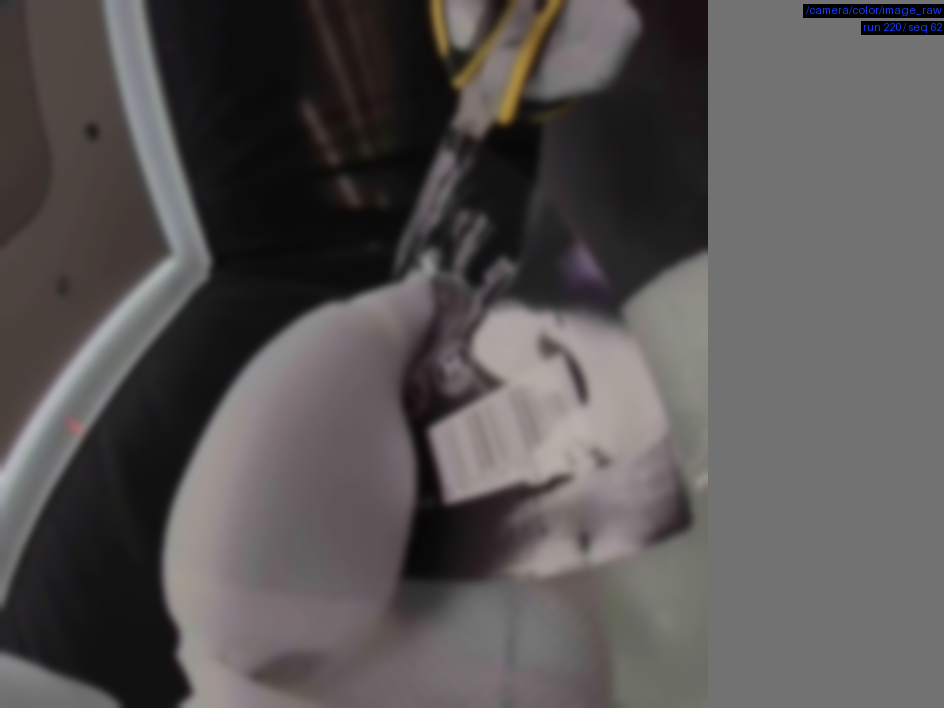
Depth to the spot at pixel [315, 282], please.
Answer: about 113.9 centimetres
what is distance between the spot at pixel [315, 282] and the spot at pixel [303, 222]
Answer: about 22.4 centimetres
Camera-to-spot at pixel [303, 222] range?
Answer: about 112.9 centimetres
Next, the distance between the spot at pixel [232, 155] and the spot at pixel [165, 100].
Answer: about 38.3 centimetres
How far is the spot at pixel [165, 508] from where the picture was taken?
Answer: about 64.1 centimetres
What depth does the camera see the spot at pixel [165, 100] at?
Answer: about 82.2 centimetres
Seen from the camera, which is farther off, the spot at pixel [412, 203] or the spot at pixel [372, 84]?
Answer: the spot at pixel [412, 203]
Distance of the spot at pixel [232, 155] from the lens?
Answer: about 98.4 centimetres
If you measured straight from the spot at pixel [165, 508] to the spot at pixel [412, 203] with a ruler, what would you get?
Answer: about 116.4 centimetres
